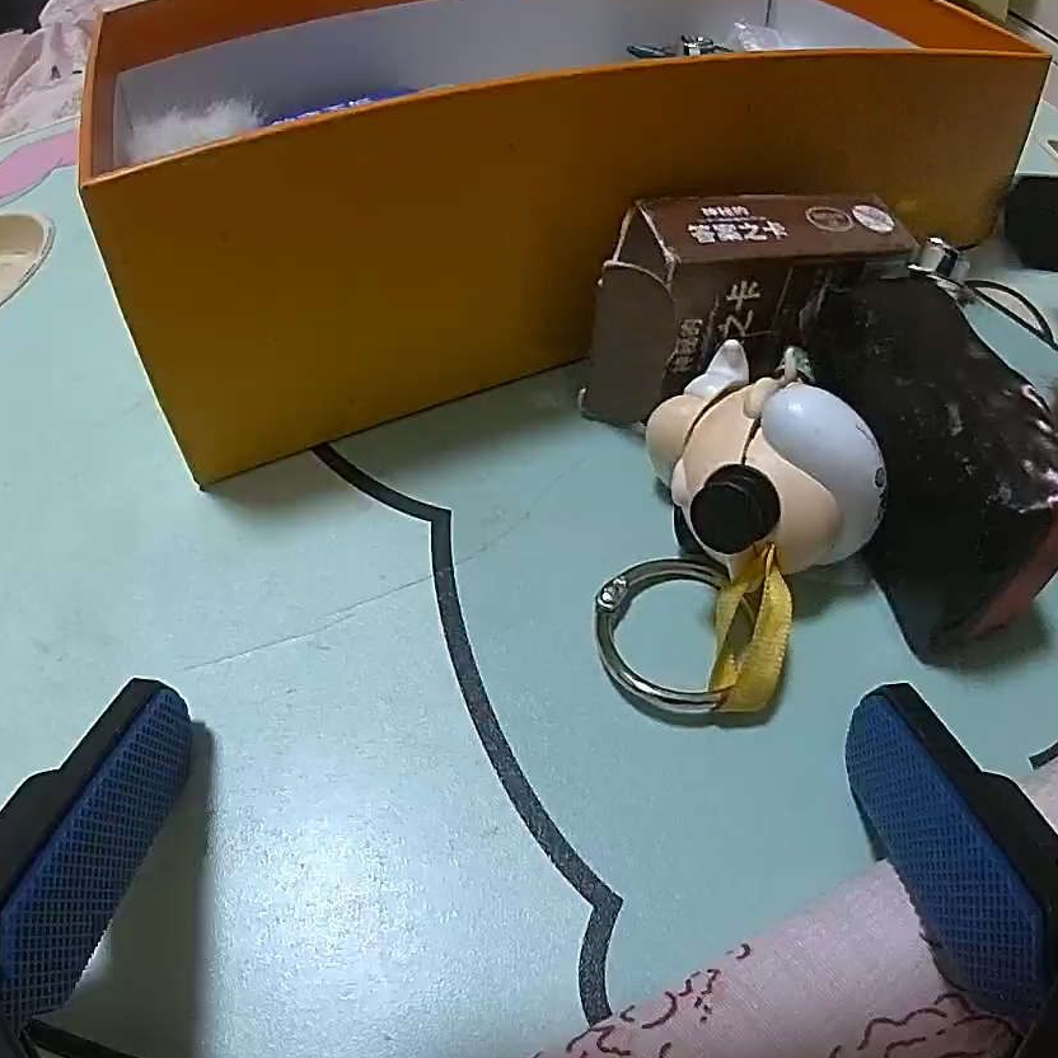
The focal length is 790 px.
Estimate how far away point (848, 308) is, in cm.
13.5
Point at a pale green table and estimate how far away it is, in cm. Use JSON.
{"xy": [76, 609], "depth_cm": 13.2}
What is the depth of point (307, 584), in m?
0.138
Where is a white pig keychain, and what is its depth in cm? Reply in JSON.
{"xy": [776, 469], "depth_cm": 11.6}
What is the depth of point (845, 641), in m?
0.129
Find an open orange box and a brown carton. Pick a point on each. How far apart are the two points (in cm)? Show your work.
Open orange box: at (471, 253), depth ≈ 13.6 cm
Brown carton: at (725, 304), depth ≈ 13.7 cm
Gap in the image plane ≈ 4.7 cm
Depth gap = 13.7 - 13.6 = 0.1 cm
Total distance = √(gap in the image plane² + depth gap²) = √(4.7² + 0.1²) = 4.7 cm
